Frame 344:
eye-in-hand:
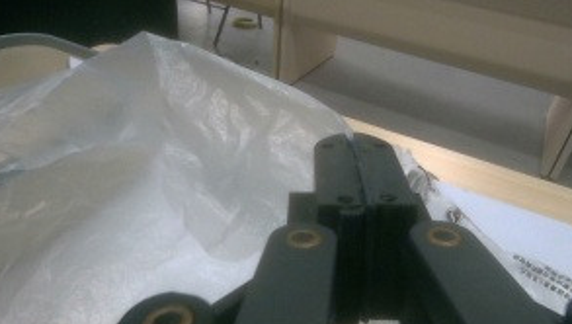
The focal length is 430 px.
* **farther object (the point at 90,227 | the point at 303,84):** the point at 303,84
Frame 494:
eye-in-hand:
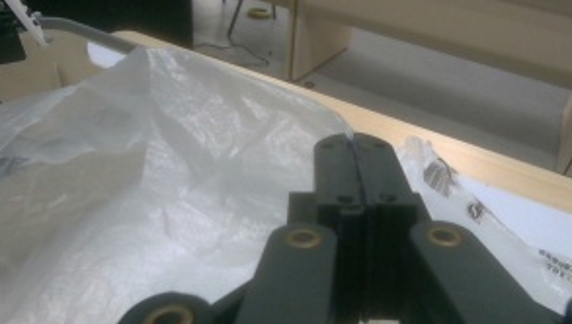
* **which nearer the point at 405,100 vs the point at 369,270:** the point at 369,270
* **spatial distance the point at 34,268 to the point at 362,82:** 75.2 in
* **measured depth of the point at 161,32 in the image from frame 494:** 61.2 in
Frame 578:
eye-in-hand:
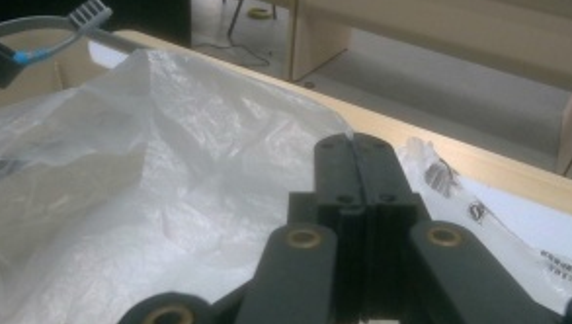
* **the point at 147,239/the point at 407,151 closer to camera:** the point at 147,239
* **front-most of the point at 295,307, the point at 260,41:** the point at 295,307
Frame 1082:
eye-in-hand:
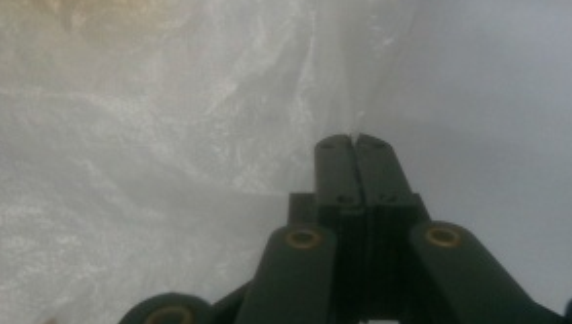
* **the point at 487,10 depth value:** 5.8 in
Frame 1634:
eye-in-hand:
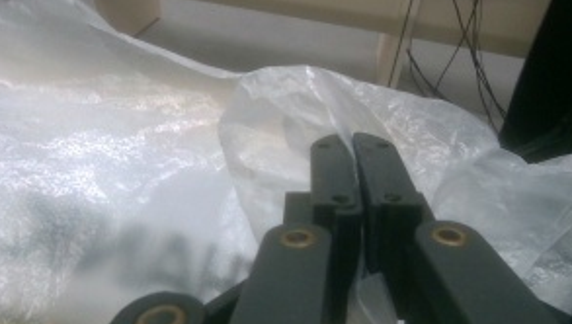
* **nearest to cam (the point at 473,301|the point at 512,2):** the point at 473,301
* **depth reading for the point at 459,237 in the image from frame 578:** 2.7 in
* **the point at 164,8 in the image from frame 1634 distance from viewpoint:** 90.0 in
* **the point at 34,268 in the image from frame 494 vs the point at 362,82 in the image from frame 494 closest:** the point at 34,268 in the image from frame 494
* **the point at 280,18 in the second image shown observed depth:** 102.5 in
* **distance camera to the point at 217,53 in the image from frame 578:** 84.9 in
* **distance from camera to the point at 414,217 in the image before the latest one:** 3.1 in
